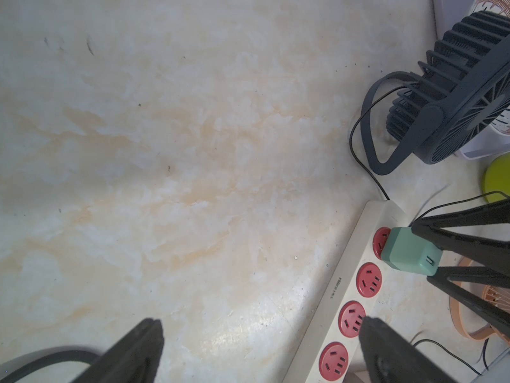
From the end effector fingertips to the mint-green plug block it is 7.6 inches.
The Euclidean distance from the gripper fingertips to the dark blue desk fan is 9.4 inches.
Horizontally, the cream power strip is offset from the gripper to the right.
